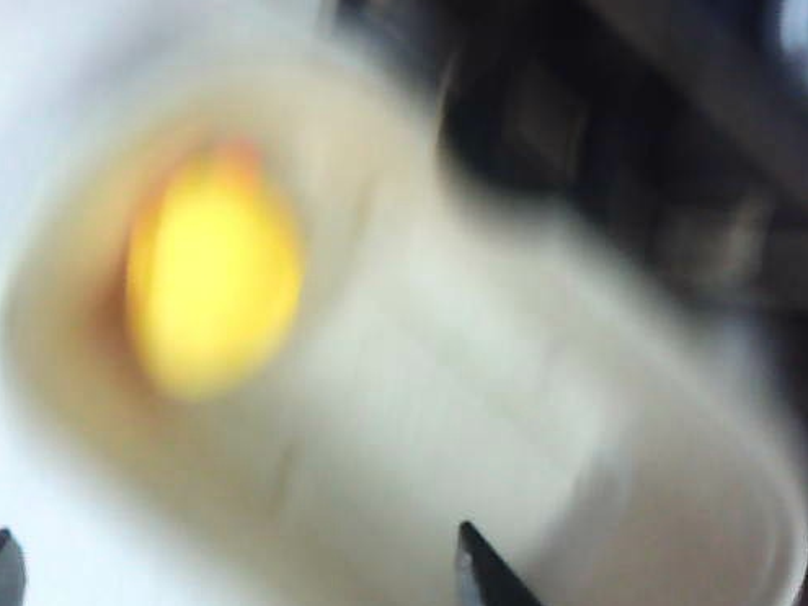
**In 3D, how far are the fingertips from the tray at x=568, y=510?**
14.9 cm

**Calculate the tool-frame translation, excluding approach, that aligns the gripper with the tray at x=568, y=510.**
right 8.0 cm / down 9.5 cm

